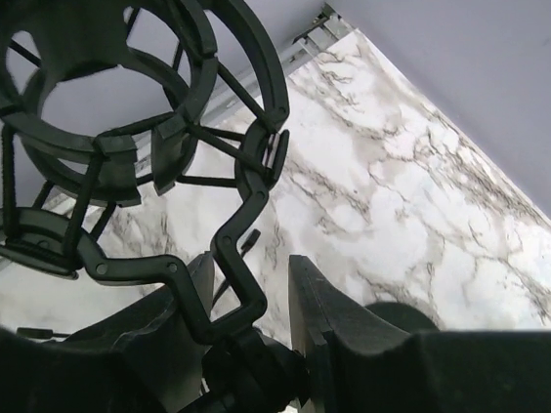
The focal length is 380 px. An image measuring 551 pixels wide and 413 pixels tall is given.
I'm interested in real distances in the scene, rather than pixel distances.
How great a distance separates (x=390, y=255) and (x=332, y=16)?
30.6 cm

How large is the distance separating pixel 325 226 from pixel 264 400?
0.931 ft

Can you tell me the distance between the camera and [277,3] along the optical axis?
0.38 metres

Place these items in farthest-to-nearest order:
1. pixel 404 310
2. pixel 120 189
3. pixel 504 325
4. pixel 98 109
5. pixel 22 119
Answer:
pixel 504 325
pixel 404 310
pixel 98 109
pixel 120 189
pixel 22 119

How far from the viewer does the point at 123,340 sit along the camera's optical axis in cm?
6.7

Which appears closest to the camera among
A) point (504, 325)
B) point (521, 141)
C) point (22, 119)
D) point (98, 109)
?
point (22, 119)

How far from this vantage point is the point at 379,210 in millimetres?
395

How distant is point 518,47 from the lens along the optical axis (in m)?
0.37

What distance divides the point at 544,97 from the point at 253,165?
1.230 ft

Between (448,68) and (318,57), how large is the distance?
0.14 metres

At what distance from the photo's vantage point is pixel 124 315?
0.09m

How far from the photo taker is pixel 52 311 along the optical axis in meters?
0.30

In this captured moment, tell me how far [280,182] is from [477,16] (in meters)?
0.25

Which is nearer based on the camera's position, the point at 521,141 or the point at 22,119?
the point at 22,119

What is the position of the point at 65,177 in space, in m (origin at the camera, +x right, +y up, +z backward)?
(-0.069, 0.010, -0.125)

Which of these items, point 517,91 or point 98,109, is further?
point 517,91

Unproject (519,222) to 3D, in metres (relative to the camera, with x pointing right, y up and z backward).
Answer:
(0.276, -0.018, -0.433)

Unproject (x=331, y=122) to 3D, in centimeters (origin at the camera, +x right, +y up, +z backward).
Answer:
(6.0, 9.0, -41.5)

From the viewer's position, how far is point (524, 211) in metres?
0.44

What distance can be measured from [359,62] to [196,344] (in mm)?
416

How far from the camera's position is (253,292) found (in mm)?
118

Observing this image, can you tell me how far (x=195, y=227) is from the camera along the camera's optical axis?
345 millimetres

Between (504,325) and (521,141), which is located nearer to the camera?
(504,325)
